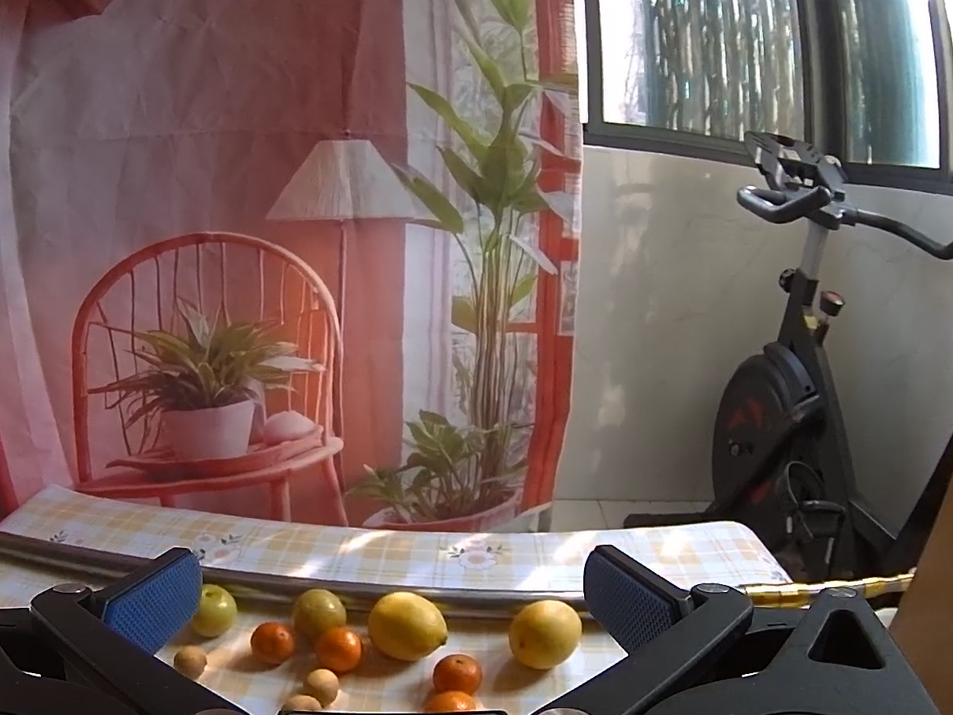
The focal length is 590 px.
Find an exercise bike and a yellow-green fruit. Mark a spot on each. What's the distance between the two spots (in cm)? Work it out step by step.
Exercise bike: pixel (780, 444), depth ≈ 102.3 cm
Yellow-green fruit: pixel (403, 625), depth ≈ 43.6 cm
Offset in the image plane ≈ 79.9 cm
Depth offset = 102.3 - 43.6 = 58.7 cm
Distance = sqrt(offset in the image plane^2 + depth offset^2) = sqrt(79.9^2 + 58.7^2) = 99.1 cm
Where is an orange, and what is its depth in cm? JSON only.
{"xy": [338, 646], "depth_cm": 43.1}
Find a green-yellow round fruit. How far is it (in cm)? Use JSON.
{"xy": [215, 614], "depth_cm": 45.9}
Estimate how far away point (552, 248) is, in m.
1.031
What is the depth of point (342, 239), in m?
0.841
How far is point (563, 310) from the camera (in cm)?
108.8
